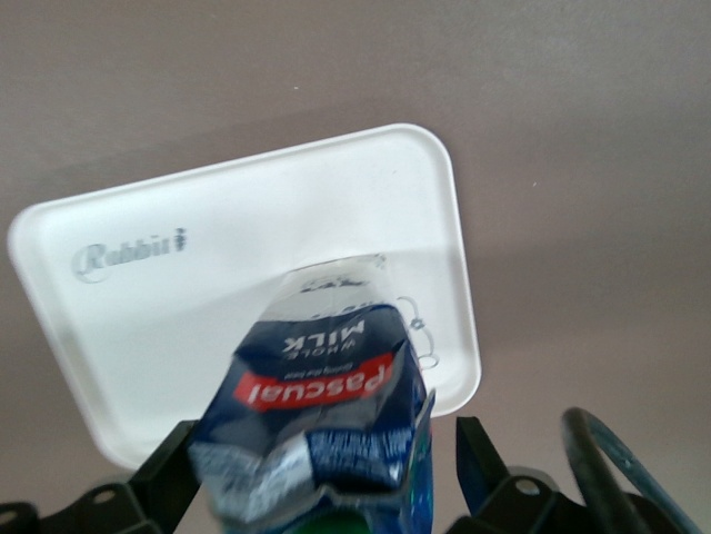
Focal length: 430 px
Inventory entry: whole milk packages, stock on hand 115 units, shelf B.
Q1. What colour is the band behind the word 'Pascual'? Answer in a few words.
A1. Red

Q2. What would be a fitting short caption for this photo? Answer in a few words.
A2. Milk package above a tray

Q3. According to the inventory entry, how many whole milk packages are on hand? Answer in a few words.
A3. 115 units

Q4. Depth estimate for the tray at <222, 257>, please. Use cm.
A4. 31

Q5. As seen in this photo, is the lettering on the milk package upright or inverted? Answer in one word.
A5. Inverted

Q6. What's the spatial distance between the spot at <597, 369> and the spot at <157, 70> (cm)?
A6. 39

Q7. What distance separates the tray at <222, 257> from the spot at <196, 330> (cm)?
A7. 6

